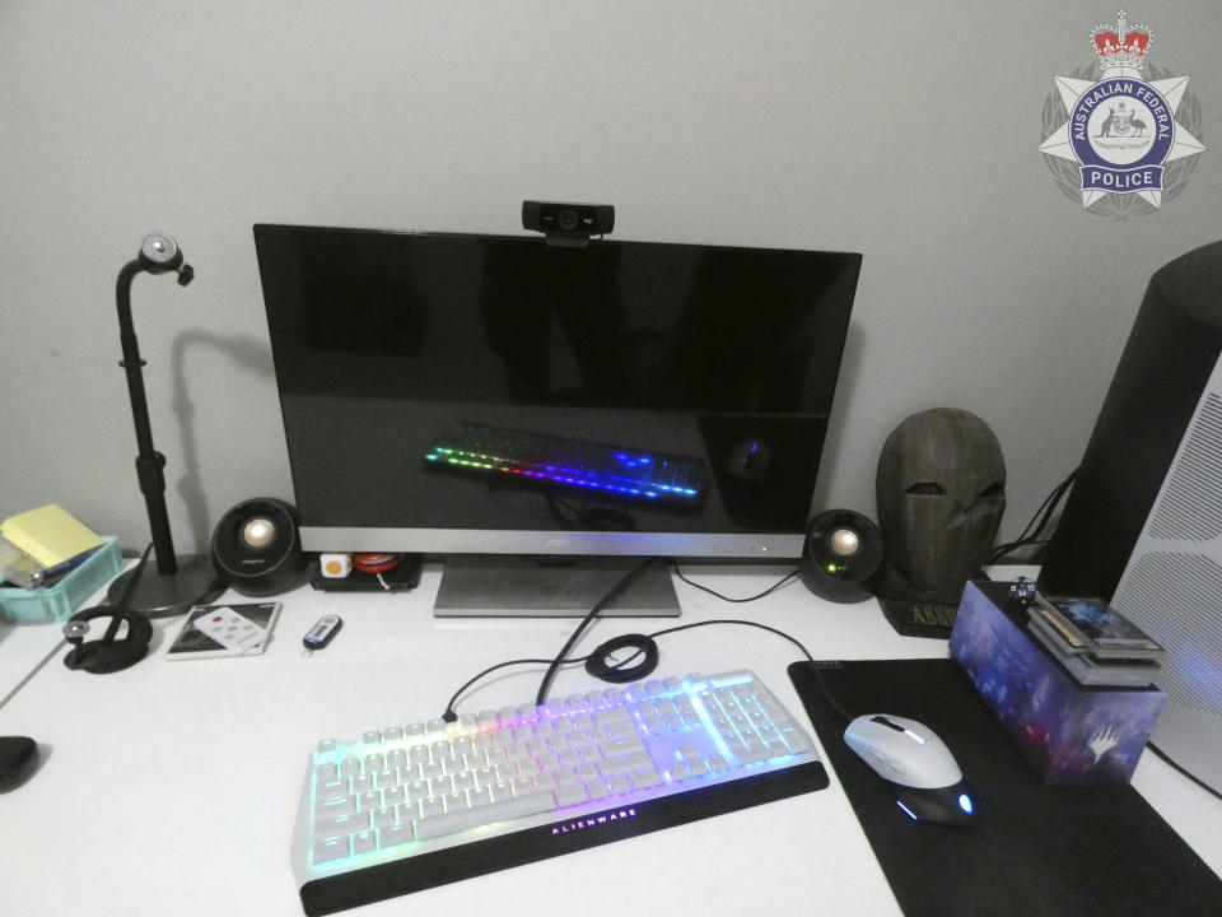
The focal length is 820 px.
Q1. Find the depth of the gray face mask at (938,502). (Unit: millimetres) Digits only.
A1. 929

Q2. Judging by depth only, is the galaxy printed box at (1048,697) nearer to the viewer than the computer monitor at (550,398)? Answer yes or no.
A2. Yes.

Q3. Say which is more distant from the camera: the surface at (845,557) or the surface at (387,43).
A3. surface at (845,557)

Q4. What's the depth to the monitor stand at (550,587) (millimetres)? Digits only.
A4. 938

